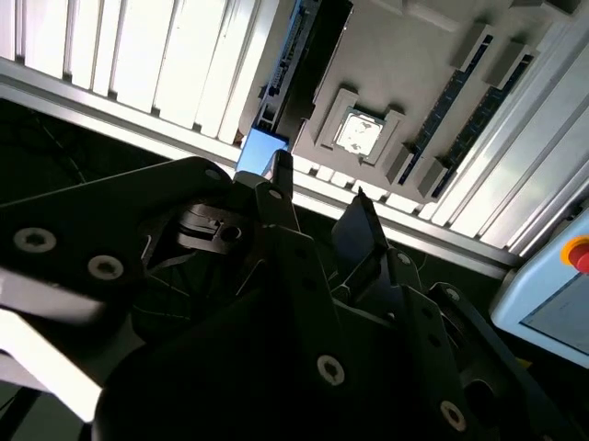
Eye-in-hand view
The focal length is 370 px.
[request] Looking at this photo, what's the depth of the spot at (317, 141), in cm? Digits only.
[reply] 33
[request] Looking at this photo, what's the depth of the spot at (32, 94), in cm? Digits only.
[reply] 33
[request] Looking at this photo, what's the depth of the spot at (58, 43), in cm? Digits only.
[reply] 31
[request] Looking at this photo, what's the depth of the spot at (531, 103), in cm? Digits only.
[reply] 33
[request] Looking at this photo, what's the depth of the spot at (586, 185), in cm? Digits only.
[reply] 37
